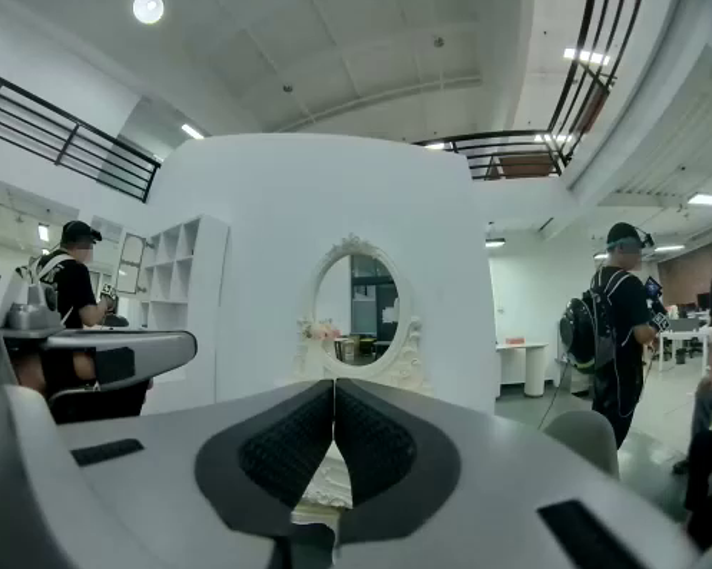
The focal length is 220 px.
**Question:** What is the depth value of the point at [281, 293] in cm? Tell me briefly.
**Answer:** About 120.2 centimeters from the camera.

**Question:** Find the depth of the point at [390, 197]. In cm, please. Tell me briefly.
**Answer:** Around 108.8 centimeters.

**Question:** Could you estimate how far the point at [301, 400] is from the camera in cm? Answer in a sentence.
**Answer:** The point at [301, 400] sits about 8.6 centimeters away.

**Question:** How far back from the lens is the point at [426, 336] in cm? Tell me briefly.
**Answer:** Maybe 93.0 centimeters.

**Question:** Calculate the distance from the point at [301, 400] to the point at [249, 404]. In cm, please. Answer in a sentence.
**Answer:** I'd say 2.2 centimeters.

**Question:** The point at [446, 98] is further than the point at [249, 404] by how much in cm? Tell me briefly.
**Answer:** Approximately 337.5 centimeters.

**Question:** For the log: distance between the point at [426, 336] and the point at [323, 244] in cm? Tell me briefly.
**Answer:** Roughly 70.9 centimeters in a straight line.

